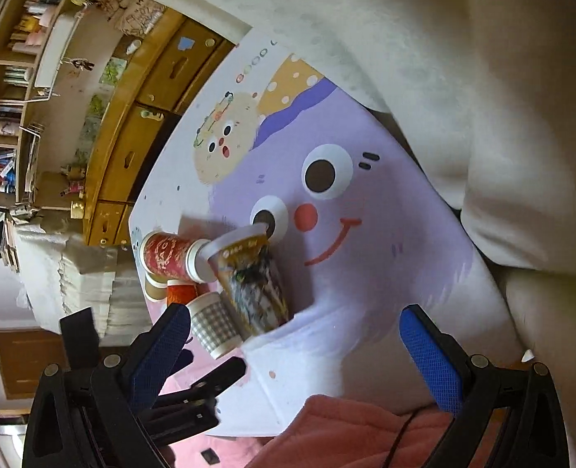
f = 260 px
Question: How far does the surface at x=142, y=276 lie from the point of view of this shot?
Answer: approximately 61.7 centimeters

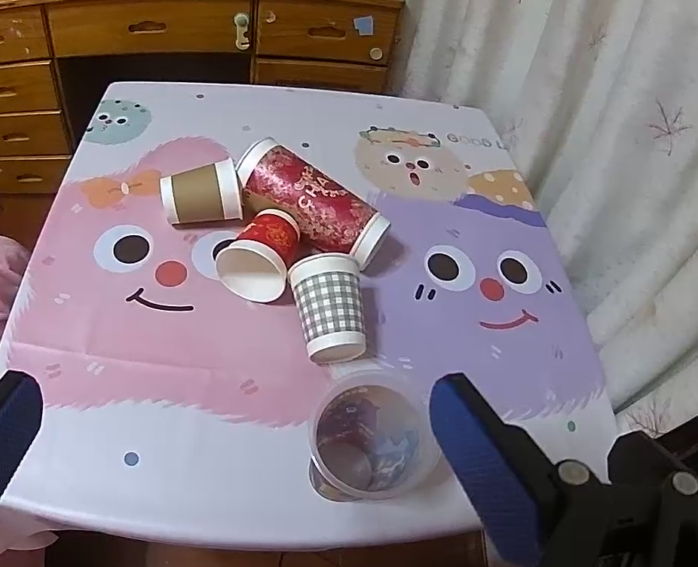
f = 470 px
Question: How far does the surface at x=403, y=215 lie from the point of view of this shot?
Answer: approximately 60.6 centimeters

